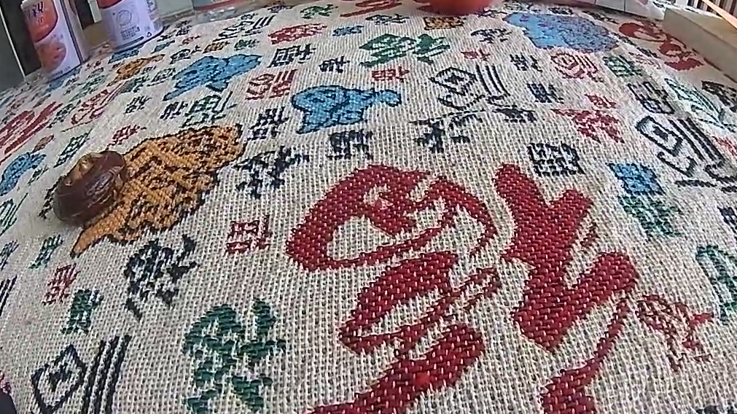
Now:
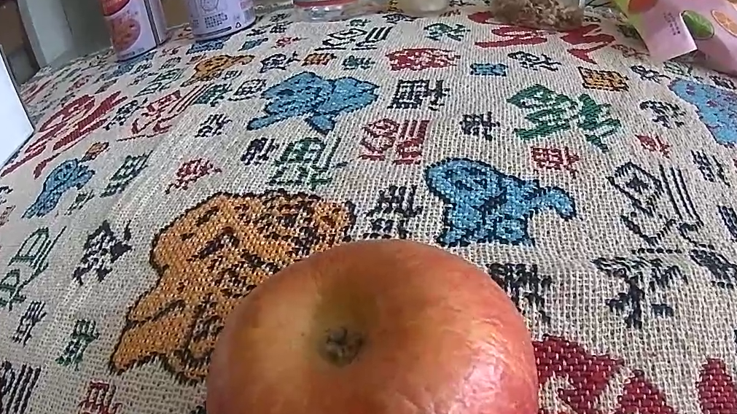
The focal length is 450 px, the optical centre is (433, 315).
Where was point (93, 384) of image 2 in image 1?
[59, 269]
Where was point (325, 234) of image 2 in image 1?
[221, 144]
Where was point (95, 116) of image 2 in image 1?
[37, 122]
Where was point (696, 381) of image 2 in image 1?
[492, 178]
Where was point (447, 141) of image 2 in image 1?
[309, 78]
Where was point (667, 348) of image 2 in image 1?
[465, 160]
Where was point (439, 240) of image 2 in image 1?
[299, 131]
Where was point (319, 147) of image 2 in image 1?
[217, 99]
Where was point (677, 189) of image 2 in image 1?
[490, 77]
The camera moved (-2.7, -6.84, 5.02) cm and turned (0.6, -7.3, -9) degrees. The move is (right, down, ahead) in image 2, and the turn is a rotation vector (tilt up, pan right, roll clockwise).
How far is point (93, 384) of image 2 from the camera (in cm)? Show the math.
Match in image 1: (59, 269)
Lens distortion: too large to triangulate
Estimated depth ≈ 12.2 cm
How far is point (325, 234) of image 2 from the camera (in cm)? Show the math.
Match in image 1: (221, 144)
Lens distortion: too large to triangulate
Estimated depth ≈ 16.0 cm
